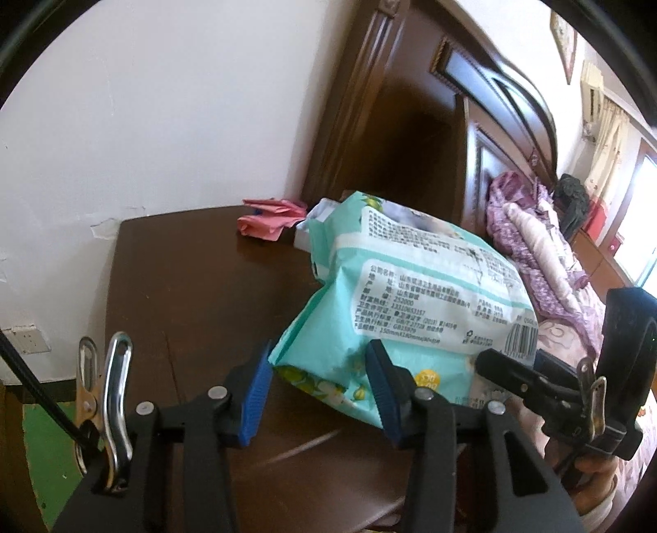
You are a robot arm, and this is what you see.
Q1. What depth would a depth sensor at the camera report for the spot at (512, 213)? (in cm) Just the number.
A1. 40.7

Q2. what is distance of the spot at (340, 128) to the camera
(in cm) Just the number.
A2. 31.0

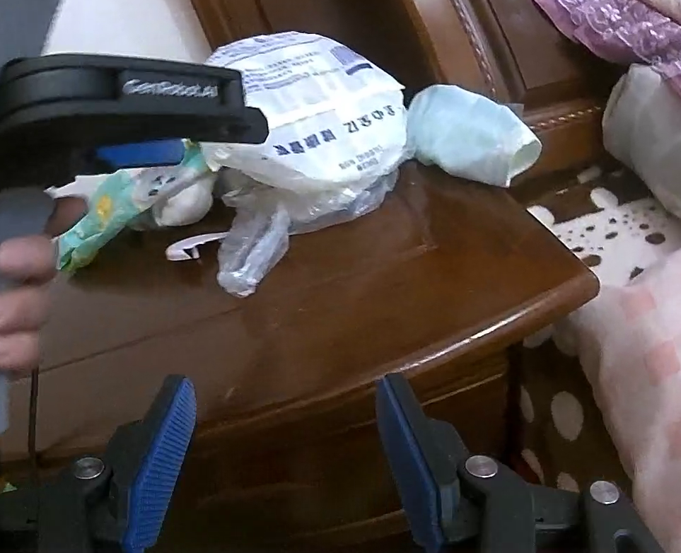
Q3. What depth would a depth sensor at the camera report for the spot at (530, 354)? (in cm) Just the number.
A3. 26.4

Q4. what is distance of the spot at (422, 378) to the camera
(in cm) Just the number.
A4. 17.7

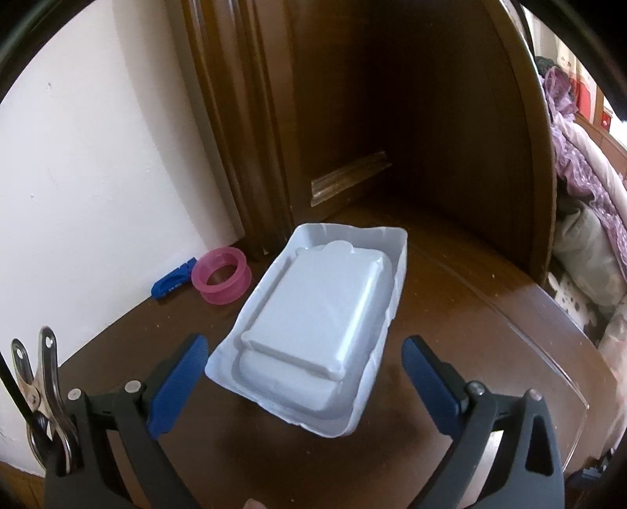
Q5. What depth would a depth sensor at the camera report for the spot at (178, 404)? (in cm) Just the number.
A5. 7.4

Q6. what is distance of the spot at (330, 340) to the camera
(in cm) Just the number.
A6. 10.6

